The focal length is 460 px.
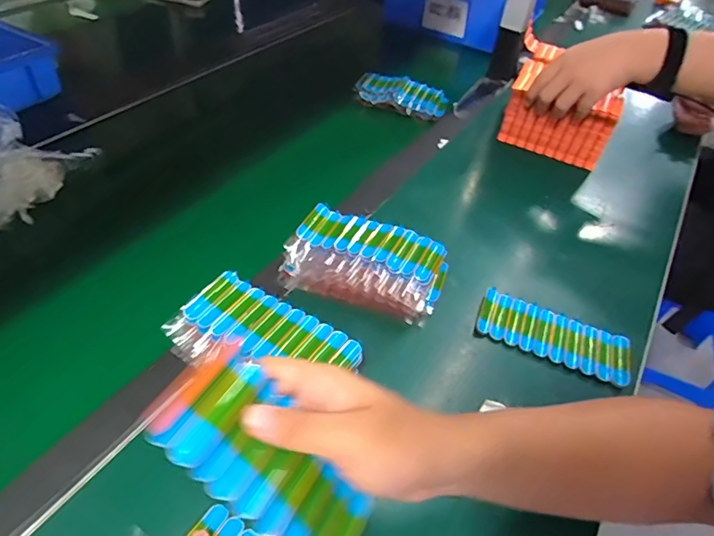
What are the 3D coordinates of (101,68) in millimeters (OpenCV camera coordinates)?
(-884, -690, 1619)

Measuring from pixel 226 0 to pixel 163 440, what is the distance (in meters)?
1.531

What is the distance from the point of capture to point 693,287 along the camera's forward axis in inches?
38.87

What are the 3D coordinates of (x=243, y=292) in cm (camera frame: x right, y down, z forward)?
(-10.7, 2.3, 43.9)

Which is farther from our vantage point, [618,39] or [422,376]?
[618,39]

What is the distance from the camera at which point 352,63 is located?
149.3 centimetres

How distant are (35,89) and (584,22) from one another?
1.305 m

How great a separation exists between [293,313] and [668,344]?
153.0cm

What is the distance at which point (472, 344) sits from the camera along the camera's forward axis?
47.7cm

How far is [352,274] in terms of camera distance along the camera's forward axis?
1.570 feet

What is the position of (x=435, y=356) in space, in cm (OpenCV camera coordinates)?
(8.0, 8.9, 46.7)

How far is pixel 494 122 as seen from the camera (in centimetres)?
82.2

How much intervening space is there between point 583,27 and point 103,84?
5.146 ft

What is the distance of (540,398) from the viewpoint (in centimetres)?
44.2

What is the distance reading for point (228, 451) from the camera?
0.248 meters

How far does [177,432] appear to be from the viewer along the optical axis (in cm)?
24.0

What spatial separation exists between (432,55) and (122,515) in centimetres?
111.9

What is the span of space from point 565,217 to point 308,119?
54.35 inches

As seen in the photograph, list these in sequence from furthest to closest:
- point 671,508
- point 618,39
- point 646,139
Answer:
point 646,139
point 618,39
point 671,508

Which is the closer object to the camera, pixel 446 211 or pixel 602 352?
pixel 602 352

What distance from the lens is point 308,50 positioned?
1553 millimetres

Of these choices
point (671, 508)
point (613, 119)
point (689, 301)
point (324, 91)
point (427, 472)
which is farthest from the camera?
point (324, 91)

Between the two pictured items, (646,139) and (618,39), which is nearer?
(618,39)
